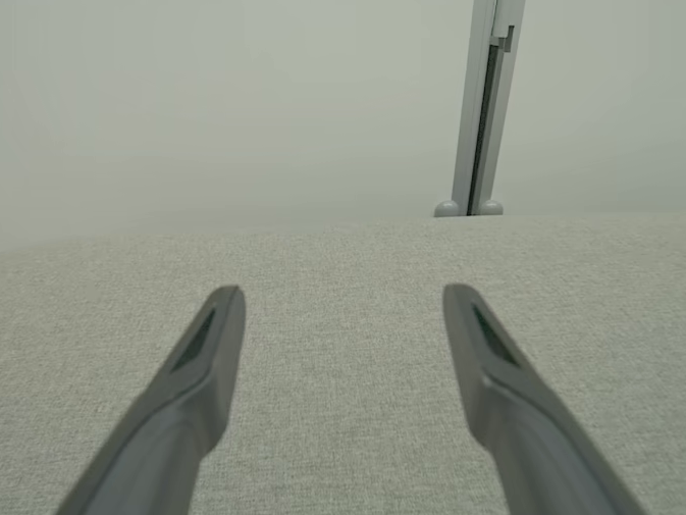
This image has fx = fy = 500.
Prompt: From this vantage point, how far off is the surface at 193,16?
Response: Approx. 67.1 centimetres.

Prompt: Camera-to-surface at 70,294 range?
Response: Approx. 37.7 centimetres.

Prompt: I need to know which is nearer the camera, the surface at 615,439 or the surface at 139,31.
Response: The surface at 615,439.

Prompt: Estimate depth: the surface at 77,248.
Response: Approx. 45.3 centimetres.

